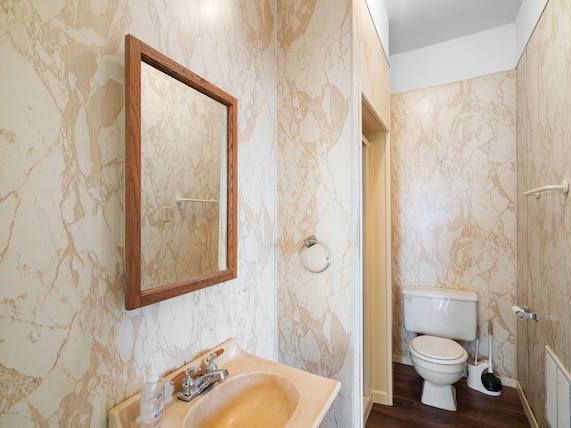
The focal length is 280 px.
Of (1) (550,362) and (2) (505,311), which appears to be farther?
(2) (505,311)

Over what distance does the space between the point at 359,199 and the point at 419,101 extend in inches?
70.3

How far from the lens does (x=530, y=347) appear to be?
195cm

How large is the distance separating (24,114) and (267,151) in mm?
985

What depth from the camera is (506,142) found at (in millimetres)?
2358

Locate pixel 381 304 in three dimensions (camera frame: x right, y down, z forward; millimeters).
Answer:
(743, 703, 2187)

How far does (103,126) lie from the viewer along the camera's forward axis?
28.3 inches

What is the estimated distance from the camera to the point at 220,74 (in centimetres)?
113

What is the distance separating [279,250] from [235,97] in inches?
30.9

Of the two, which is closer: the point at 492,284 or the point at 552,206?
the point at 552,206

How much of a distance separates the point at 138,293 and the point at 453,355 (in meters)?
2.17

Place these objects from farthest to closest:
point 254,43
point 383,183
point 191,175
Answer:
point 383,183 > point 254,43 > point 191,175

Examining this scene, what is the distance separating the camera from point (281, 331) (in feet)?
4.91

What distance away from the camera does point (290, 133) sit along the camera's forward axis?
4.85 ft

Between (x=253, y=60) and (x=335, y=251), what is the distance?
1.00 metres

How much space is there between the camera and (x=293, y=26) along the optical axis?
1482 mm

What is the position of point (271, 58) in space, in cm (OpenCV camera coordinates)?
(-8, -83, 149)

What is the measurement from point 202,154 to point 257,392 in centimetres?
92

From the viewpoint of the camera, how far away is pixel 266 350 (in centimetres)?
142

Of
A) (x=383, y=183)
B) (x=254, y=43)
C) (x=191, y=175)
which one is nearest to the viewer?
(x=191, y=175)

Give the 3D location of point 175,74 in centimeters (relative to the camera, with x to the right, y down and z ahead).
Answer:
(-35, -45, 89)

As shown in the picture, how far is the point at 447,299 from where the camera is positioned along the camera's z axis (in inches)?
91.7

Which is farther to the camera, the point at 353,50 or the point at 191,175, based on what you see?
the point at 353,50
